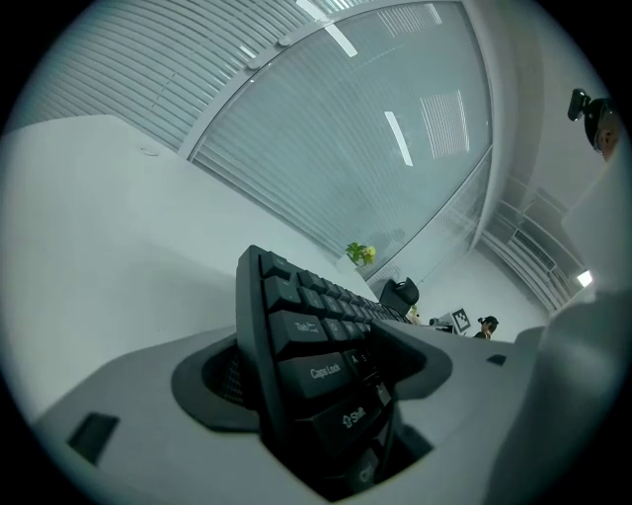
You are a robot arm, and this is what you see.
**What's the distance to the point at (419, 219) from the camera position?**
30.8 inches

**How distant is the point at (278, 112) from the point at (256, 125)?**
2.9 inches

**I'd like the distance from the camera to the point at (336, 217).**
23.5 inches

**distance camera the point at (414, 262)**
41.0 inches

